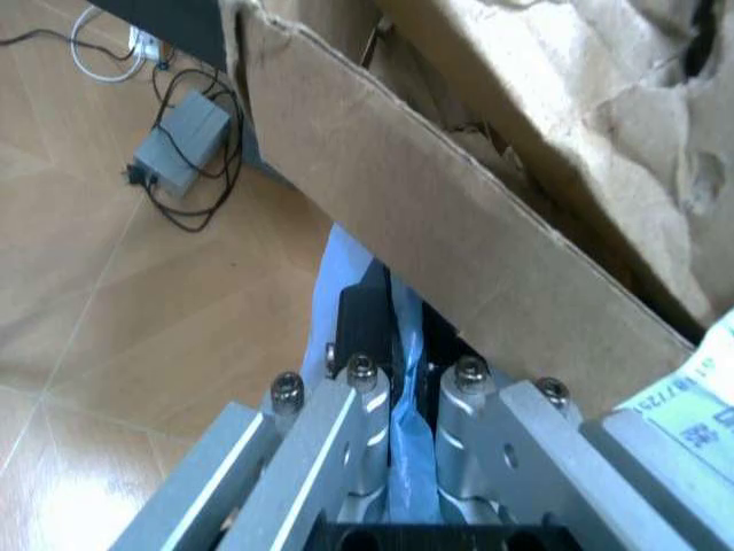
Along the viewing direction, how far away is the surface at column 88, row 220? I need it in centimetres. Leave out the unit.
86.9
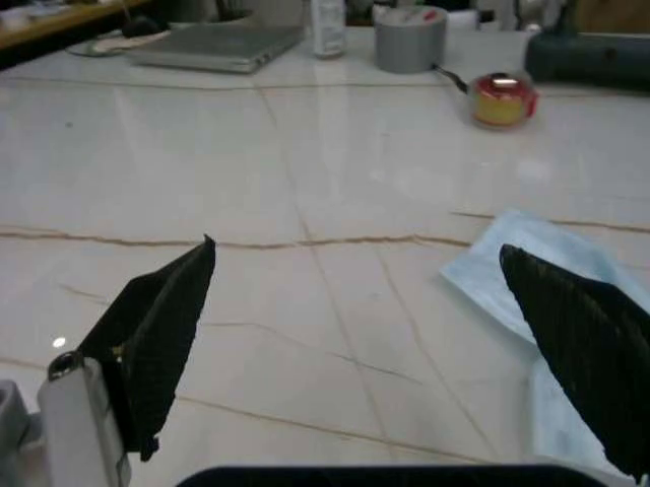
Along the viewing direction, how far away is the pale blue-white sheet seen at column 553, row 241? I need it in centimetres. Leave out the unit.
22.7
